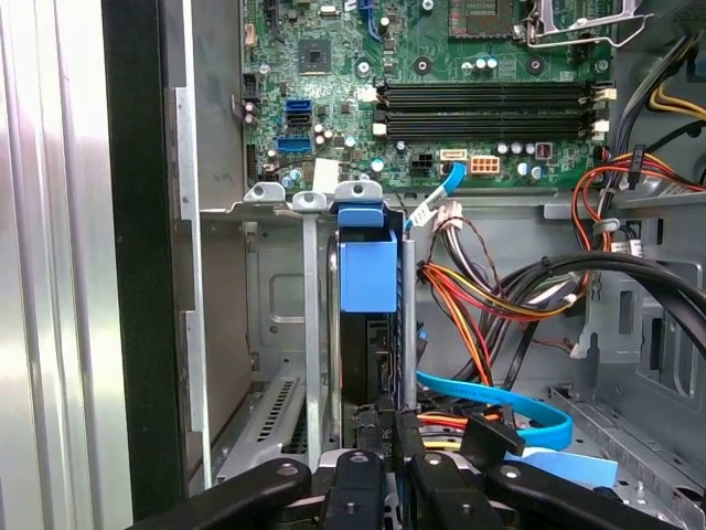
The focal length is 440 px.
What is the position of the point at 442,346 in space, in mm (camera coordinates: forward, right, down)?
(321, 66, 56)

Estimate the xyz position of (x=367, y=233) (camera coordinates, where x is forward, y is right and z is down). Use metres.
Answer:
(0.164, 0.006, -0.014)

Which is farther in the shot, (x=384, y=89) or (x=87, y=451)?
(x=87, y=451)

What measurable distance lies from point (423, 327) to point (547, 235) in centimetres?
11.1

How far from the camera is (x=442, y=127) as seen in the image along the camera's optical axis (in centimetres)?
29.0

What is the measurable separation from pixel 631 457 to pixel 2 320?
0.429 m

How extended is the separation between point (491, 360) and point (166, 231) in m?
0.194

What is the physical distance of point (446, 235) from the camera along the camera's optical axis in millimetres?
297

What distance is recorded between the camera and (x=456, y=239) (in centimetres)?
29.2

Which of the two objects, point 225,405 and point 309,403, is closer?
point 309,403

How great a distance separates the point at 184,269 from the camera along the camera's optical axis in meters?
0.153

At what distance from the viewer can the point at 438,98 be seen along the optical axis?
11.38 inches

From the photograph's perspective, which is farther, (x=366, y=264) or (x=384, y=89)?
(x=384, y=89)

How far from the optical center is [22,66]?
31.2cm

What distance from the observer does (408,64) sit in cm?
29.2

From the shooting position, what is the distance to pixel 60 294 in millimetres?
328

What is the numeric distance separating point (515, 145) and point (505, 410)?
0.177m

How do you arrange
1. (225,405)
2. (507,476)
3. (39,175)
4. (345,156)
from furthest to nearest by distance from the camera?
(39,175) → (345,156) → (225,405) → (507,476)

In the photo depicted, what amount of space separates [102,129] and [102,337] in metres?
0.154

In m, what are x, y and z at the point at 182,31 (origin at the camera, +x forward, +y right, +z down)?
(0.147, -0.058, -0.081)

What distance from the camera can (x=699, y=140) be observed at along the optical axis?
0.993 ft

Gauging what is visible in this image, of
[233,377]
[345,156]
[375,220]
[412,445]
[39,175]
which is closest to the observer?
[412,445]

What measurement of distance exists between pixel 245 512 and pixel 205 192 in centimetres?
17.3
